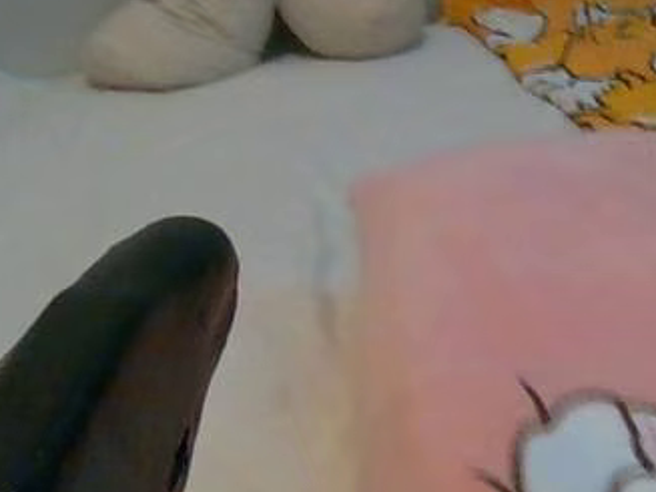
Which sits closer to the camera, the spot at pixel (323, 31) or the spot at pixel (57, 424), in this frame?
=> The spot at pixel (57, 424) is nearer.
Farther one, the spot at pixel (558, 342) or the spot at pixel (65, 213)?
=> I'd go with the spot at pixel (65, 213).
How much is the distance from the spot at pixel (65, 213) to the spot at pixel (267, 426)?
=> Straight line: 381 millimetres.
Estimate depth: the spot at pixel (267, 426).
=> That's 439 millimetres.
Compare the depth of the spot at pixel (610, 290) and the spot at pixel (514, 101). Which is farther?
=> The spot at pixel (514, 101), by depth.
